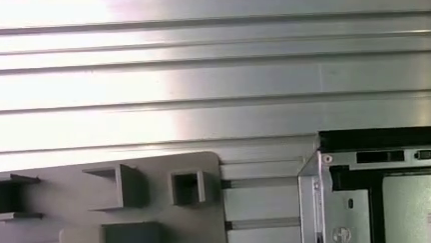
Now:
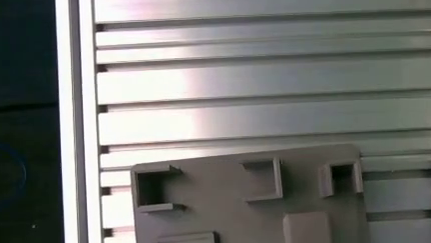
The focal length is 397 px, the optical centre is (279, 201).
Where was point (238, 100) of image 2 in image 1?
[102, 108]
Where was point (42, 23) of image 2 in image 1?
hidden
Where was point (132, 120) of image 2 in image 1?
out of view
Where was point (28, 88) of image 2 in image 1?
out of view
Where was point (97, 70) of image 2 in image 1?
out of view
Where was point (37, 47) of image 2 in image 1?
out of view
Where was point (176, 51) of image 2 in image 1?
[41, 59]
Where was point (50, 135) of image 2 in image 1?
hidden
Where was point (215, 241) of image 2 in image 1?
out of view
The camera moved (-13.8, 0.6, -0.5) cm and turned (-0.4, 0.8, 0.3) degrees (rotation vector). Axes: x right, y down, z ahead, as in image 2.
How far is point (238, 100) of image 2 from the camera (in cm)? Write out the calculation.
Match in image 1: (102, 108)
Lens distortion: small
Corrected for the turn = (102, 108) rotated by (0.4, -0.8, -0.3) degrees = (95, 105)
Shift in x = 95 − 238 = -143 px
Pixels from centre = 95 − 279 = -184 px
Depth = (focal length × move right − pixels from centre × move ahead) ÷ shift = (397 × (-13.8) − (-184) × (-0.5)) ÷ (-143) = (-5478.6 − 92) ÷ (-143) = -5570.6 ÷ (-143) = 39.0 cm
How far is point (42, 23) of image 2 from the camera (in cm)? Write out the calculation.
Match in image 1: hidden, so can't triangulate
Estimated depth ≈ 122.6 cm
